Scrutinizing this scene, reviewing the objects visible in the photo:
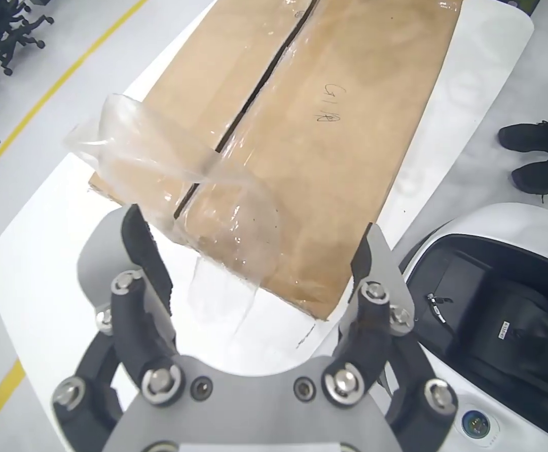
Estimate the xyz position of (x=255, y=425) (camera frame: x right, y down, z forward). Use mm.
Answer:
(-4, 45, 53)

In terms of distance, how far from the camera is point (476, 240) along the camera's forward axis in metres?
0.57

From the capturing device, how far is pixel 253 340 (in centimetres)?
30.6

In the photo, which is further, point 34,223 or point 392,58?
point 34,223

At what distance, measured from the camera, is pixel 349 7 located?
0.20 m

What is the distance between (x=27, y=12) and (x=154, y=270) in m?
4.26

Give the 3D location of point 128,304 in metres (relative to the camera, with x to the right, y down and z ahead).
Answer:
(-0.046, 0.025, 0.073)

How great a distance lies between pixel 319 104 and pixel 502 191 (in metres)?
1.06

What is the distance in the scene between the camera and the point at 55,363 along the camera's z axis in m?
0.34

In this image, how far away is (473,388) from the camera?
45.3 cm

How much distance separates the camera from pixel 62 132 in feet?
4.64

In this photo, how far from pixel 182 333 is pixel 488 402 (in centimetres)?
55.9

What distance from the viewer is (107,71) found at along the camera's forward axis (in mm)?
1514

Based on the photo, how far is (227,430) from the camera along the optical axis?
0.171 ft

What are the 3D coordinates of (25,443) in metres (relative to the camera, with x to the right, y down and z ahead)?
(-1.125, 0.998, 0.906)

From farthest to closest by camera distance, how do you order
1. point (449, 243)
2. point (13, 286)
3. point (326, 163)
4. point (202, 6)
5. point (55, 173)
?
point (202, 6) > point (449, 243) > point (55, 173) > point (13, 286) > point (326, 163)

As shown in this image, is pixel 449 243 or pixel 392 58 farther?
pixel 449 243

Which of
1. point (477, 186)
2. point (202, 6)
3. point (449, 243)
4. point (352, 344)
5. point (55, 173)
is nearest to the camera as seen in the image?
point (352, 344)

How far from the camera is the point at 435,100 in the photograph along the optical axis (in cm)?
35.2

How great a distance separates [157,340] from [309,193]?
0.13 m

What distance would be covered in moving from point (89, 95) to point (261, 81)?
6.297ft

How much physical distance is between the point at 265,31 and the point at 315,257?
21.9cm

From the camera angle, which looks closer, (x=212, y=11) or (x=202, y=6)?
(x=212, y=11)
